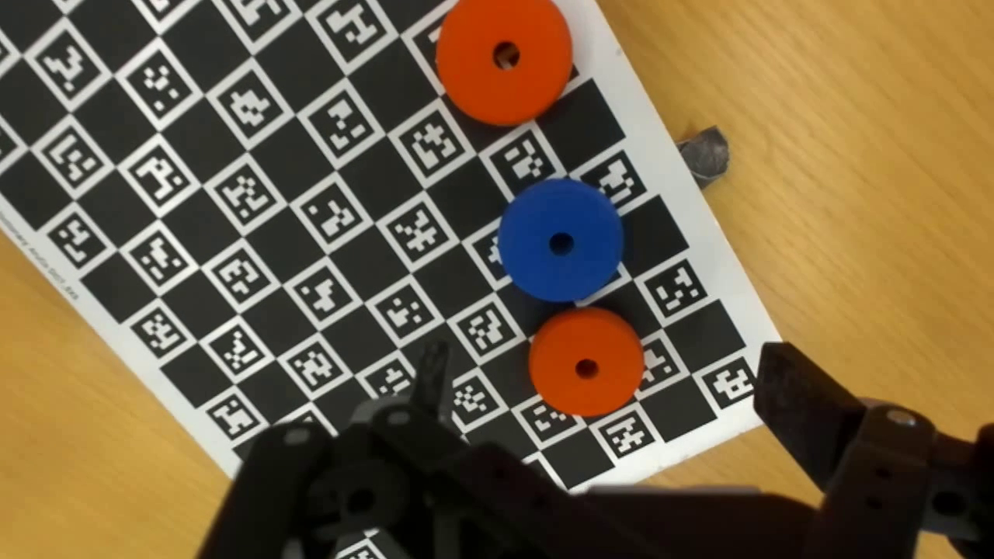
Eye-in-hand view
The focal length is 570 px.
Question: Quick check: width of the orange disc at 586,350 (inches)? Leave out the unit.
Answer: 1.4

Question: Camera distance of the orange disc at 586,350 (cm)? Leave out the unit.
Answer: 18.0

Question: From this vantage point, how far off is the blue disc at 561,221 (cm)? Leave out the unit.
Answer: 16.8

